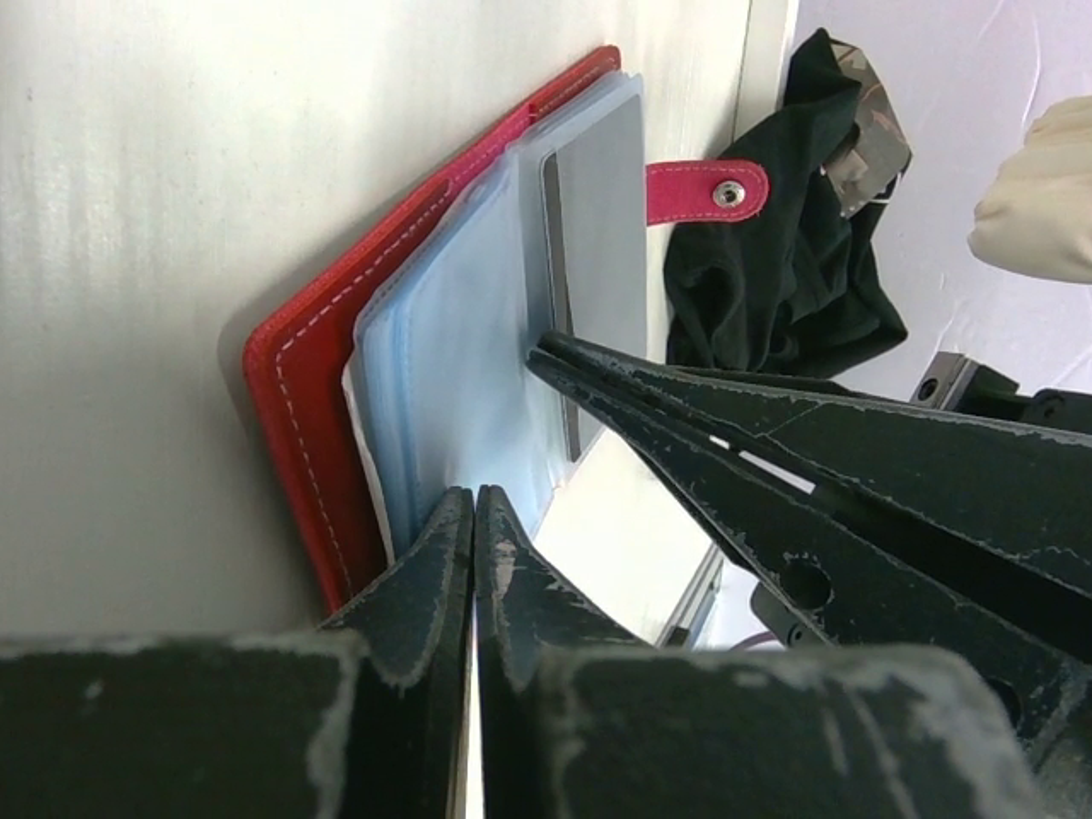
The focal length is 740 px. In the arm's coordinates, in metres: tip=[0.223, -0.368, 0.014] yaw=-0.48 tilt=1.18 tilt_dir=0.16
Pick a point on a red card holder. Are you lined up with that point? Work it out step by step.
Red card holder: pixel (297, 348)
Spot straight below the gripper: (473, 503)
Gap right in the image ≈ -0.046 m
Gap up in the image ≈ 0.041 m
Image right, in the arm's axes = (cos(yaw), sin(yaw)) = (cos(-0.48), sin(-0.48)) = (0.887, -0.462)
Image up, in the arm's axes = (-sin(yaw), cos(yaw)) = (0.462, 0.887)
Move = gap right × image right + gap up × image up = -0.046 × (0.887, -0.462) + 0.041 × (0.462, 0.887) = (-0.022, 0.058) m
Target = tip + move = (0.223, -0.368) + (-0.022, 0.058) = (0.201, -0.310) m
Distance to move = √((-0.022)² + 0.058²) = 0.062 m
Lined up (within 0.02 m)? 0.062 ≥ 0.02, so no
